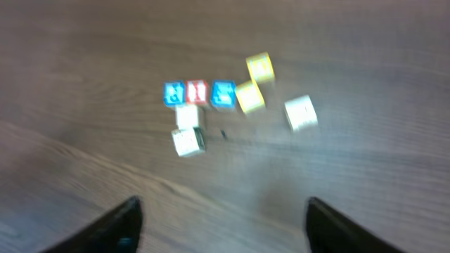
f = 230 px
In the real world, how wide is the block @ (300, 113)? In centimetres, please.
3.2 centimetres
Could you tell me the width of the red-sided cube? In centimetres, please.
3.0 centimetres
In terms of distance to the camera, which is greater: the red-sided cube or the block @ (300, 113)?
the red-sided cube
